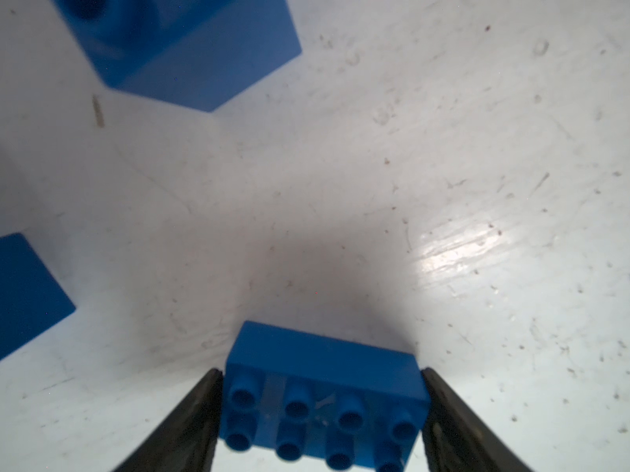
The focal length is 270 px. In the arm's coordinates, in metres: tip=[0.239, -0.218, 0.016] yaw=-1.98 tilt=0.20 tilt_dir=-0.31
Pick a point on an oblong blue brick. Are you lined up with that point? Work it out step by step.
Oblong blue brick: at (323, 394)
Where the gripper would land: (319, 380)
Gap right in the image ≈ 0.002 m
Gap up in the image ≈ 0.008 m (as if seen from straight overhead; perspective puts the point's pixel below the landing spot)
Image right, in the arm's axes = (cos(yaw), sin(yaw)) = (cos(-1.98), sin(-1.98)) = (-0.398, -0.917)
Image up, in the arm's axes = (-sin(yaw), cos(yaw)) = (0.917, -0.398)
Move = gap right * image right + gap up * image up = 0.002 * (-0.398, -0.917) + 0.008 * (0.917, -0.398) = (0.007, -0.005) m
Target = tip + move = (0.239, -0.218) + (0.007, -0.005) = (0.246, -0.223) m
Distance to move = sqrt(0.007^2 + (-0.005)^2) = 0.009 m
Lined up (within 0.02 m)? 0.009 < 0.02, so yes
